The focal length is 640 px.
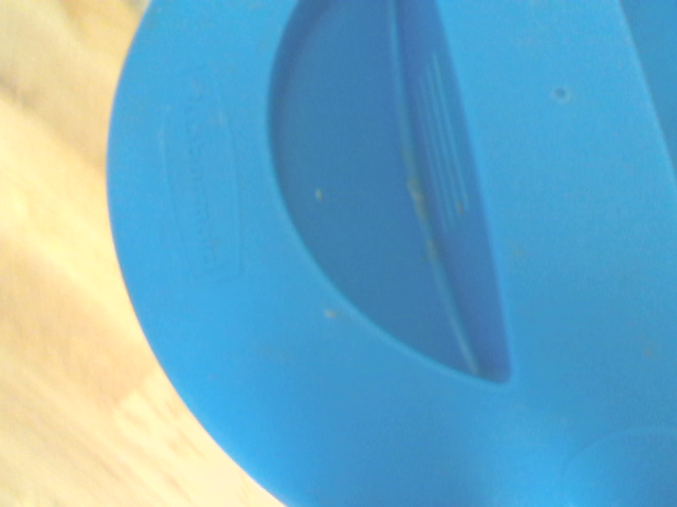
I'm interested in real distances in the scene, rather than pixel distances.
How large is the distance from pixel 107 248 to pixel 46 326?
0.181ft

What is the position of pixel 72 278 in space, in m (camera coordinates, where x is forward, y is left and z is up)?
(0.362, 0.150, -0.017)

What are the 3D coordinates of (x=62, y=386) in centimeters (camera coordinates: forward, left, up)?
(37.0, 15.8, -7.9)

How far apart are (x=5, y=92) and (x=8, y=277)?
0.325 feet

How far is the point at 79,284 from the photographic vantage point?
363 millimetres

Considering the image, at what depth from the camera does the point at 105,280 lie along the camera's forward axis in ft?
1.202

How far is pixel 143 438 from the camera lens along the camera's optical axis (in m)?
0.387

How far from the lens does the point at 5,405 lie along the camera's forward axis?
0.364 metres

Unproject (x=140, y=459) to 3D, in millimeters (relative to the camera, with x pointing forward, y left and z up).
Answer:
(389, 120, -128)

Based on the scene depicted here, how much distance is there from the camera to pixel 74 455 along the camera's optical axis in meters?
0.378

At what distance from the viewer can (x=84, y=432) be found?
377 millimetres

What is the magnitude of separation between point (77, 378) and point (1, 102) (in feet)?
0.516

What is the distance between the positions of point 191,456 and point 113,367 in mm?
74

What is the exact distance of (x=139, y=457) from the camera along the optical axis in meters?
0.388

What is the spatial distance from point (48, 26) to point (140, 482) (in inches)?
10.43

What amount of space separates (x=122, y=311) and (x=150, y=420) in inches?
2.75

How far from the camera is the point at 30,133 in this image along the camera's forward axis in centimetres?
34.5

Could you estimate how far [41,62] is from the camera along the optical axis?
0.341 meters
